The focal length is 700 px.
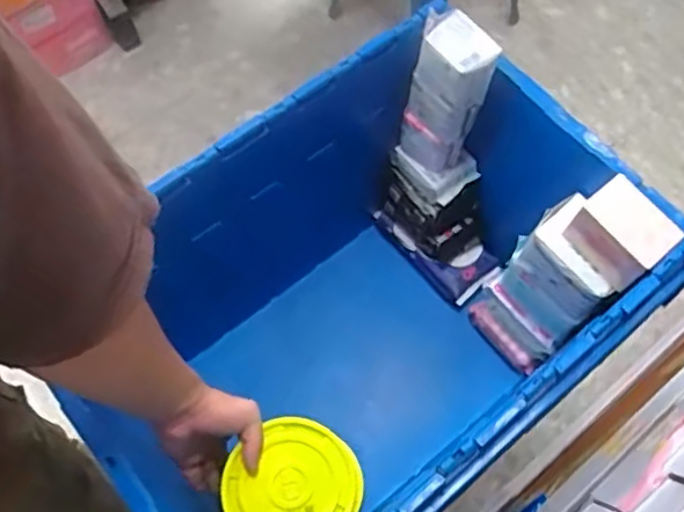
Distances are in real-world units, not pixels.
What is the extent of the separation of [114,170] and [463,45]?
0.434m

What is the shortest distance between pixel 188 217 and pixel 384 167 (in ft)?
1.085

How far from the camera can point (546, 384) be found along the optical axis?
630 mm

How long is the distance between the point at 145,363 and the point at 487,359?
21.57 inches

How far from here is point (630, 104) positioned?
1.796 meters

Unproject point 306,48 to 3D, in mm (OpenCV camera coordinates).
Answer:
(-99, -607, 2079)

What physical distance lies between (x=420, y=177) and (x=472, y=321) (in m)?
0.230

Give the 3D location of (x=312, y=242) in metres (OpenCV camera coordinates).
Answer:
(-0.041, -0.019, 1.031)

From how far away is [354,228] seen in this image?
3.561 feet

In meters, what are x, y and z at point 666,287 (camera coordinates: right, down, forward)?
(0.316, 0.031, 0.663)

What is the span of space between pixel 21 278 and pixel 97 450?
0.288 metres

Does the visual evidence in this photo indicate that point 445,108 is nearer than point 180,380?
No

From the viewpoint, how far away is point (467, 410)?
974 mm

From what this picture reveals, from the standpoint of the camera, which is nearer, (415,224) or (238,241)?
(238,241)

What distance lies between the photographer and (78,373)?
1.836ft

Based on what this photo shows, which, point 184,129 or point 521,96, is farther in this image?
point 184,129

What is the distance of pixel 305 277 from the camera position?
1.075 meters

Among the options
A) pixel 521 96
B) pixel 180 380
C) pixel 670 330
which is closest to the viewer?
pixel 180 380

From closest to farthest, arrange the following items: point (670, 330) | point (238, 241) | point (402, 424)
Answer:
point (238, 241)
point (402, 424)
point (670, 330)

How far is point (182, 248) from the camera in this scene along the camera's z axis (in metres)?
0.829

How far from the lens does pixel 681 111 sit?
183.5 cm

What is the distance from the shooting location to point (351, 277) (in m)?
1.078

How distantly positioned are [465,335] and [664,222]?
37.0 cm
